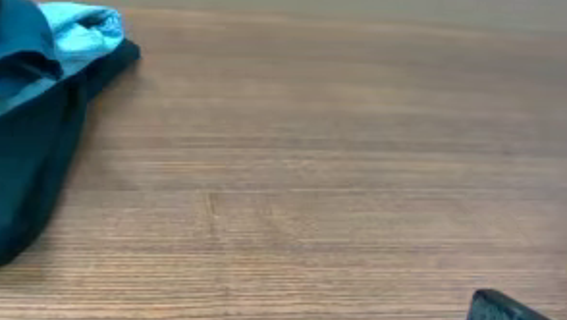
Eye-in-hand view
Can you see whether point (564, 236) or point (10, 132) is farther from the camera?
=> Of point (564, 236) and point (10, 132), the one farther from the camera is point (564, 236).
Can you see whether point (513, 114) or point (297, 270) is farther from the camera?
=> Of point (513, 114) and point (297, 270), the one farther from the camera is point (513, 114).
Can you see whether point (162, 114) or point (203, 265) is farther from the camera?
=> Of point (162, 114) and point (203, 265), the one farther from the camera is point (162, 114).
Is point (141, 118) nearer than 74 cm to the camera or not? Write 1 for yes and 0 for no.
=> 1
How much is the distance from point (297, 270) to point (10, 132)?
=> Point (297, 270) and point (10, 132) are 18.0 cm apart.
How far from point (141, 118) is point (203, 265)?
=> The distance separating point (203, 265) and point (141, 118) is roughly 14.2 cm.
